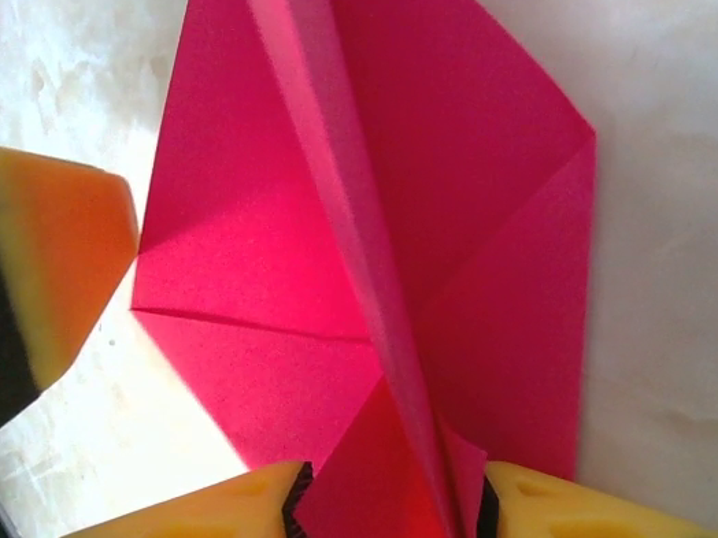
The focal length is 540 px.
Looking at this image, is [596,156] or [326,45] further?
[326,45]

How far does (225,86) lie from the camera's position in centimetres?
12.4

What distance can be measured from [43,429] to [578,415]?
276mm

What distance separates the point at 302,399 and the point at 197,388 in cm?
4.3

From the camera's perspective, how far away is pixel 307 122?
107 mm

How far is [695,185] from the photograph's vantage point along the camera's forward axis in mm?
70

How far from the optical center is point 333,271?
11.2 centimetres

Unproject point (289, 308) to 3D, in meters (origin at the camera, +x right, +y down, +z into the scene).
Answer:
(-0.015, 0.009, 0.121)

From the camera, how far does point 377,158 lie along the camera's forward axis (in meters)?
0.098

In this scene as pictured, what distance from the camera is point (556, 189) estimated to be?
80mm

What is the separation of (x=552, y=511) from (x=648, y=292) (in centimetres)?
3.4

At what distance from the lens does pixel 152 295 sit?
149 millimetres

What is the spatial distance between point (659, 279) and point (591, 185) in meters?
0.017

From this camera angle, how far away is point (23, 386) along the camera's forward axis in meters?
0.076

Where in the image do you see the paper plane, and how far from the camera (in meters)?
(403, 223), 0.097 meters

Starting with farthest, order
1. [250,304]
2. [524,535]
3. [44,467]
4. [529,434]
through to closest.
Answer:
[44,467] > [250,304] > [529,434] > [524,535]

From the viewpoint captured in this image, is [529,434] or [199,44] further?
[199,44]

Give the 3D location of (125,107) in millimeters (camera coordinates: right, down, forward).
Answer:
(-74, -51, 176)
